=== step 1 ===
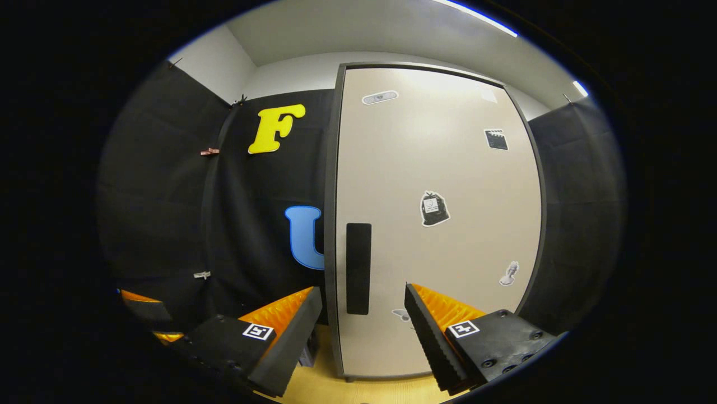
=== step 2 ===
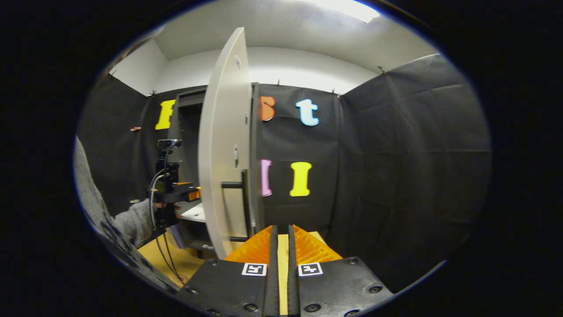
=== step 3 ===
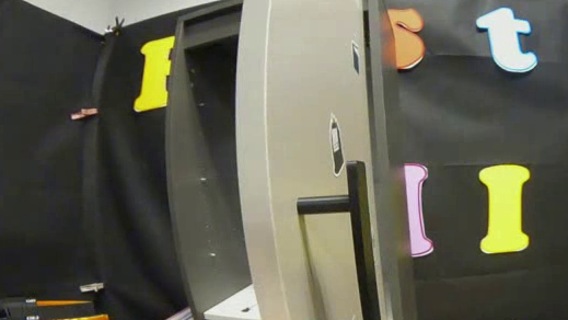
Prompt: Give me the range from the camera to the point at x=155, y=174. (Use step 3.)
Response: Approx. 110.3 centimetres

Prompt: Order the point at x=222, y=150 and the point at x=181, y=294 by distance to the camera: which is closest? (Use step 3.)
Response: The point at x=222, y=150

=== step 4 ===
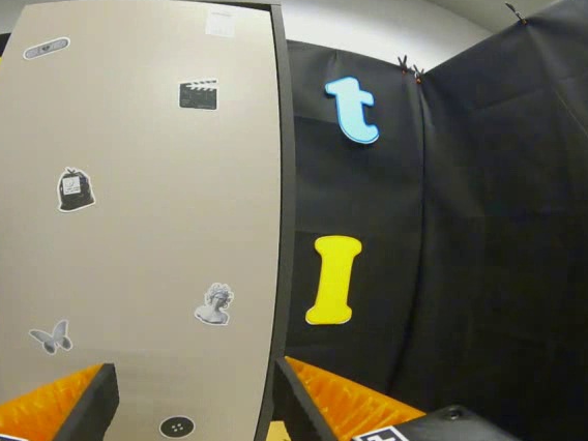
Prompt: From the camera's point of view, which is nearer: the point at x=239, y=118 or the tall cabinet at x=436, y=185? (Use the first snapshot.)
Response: The tall cabinet at x=436, y=185

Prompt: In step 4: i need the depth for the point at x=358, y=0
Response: Approx. 125.5 centimetres

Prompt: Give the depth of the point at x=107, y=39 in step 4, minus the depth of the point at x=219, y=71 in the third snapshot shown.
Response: -45.2 centimetres

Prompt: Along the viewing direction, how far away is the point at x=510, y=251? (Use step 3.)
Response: Approx. 84.7 centimetres

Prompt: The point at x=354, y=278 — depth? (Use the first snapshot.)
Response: Approx. 21.9 centimetres

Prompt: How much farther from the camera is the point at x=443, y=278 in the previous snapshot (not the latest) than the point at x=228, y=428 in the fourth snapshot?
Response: 60.4 centimetres

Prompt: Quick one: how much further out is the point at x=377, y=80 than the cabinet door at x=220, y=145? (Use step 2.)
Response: Approx. 51.8 centimetres

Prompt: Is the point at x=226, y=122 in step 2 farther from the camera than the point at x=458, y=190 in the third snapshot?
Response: No

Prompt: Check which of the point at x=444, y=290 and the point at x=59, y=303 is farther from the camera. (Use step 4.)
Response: The point at x=444, y=290

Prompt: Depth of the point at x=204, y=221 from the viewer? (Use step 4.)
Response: Approx. 31.4 centimetres

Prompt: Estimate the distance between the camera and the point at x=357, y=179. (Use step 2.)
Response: Approx. 92.8 centimetres

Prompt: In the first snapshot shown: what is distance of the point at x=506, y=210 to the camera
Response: Approx. 20.1 centimetres

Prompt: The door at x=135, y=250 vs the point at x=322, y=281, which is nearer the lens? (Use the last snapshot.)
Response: The door at x=135, y=250

